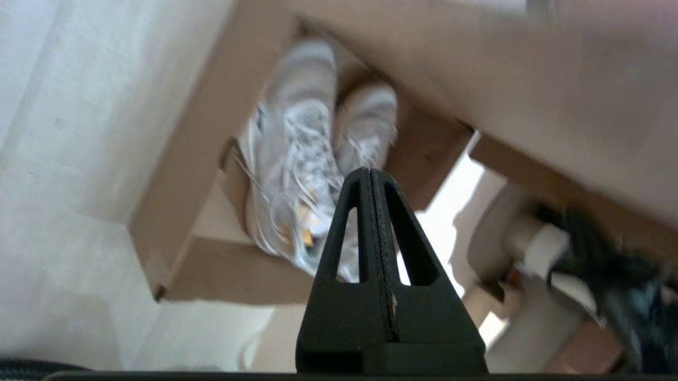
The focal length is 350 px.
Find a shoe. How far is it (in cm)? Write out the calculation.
Pixel: (297, 179)
Endpoints: (285, 54), (297, 266)
Span in pixels = sqrt((297 - 285)^2 + (266 - 54)^2) = 212 px
Real span ≈ 24.5 cm
Distance = focal length * real span / span in pixels = 350 * 24.5 / 212 = 40.4 cm
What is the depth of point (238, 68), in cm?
31.2
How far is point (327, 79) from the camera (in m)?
0.39
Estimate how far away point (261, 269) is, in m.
0.47
